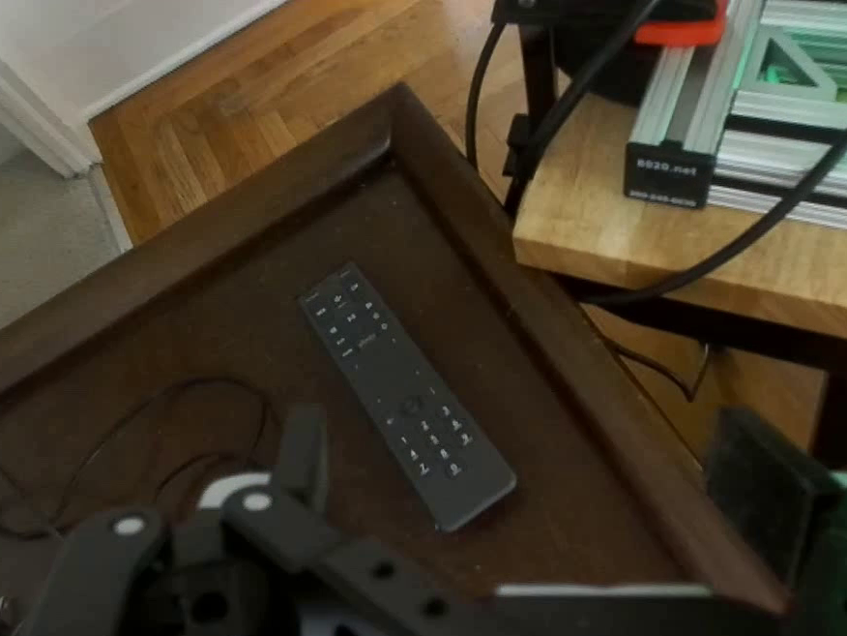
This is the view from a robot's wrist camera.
Prompt: The remote: how wide?
Response: 1.7 inches

Prompt: What is the distance between the camera and the remote?
Response: 14.4 inches

Prompt: Sanity check: how long is the remote really?
Response: 6.4 inches

